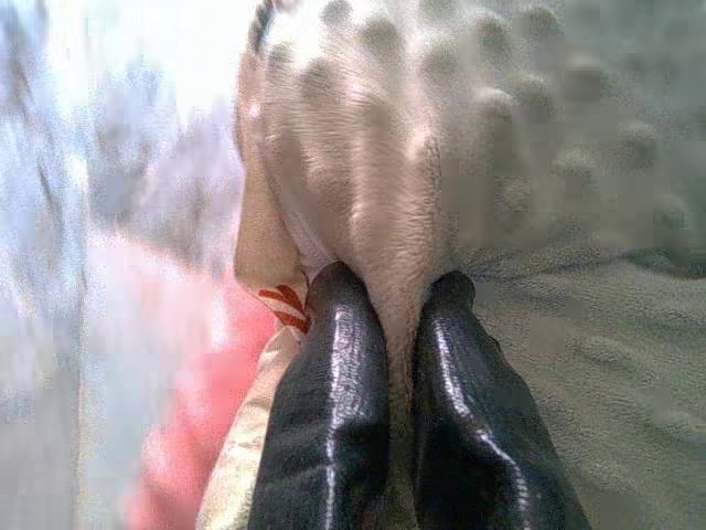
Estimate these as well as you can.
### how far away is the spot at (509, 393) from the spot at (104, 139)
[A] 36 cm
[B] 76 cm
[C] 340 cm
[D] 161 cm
B

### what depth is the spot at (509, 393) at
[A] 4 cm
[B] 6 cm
B

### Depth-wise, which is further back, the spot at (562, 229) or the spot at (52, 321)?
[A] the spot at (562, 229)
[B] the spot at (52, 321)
B

